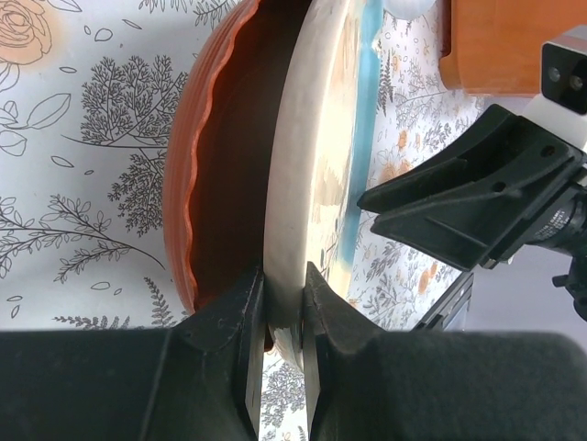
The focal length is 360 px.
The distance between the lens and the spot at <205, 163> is 127 millimetres.
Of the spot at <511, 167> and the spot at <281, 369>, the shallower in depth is the spot at <511, 167>.
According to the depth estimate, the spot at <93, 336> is 34 millimetres from the camera.
